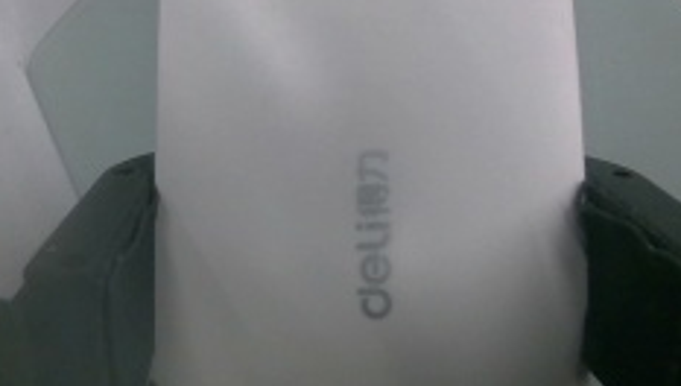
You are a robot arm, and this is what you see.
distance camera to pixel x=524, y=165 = 3.3in
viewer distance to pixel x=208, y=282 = 3.3in
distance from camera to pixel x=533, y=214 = 3.3in
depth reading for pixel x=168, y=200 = 3.3in
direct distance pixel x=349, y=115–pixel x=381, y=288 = 0.9in
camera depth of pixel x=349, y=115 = 3.2in
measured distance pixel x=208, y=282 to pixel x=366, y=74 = 1.3in
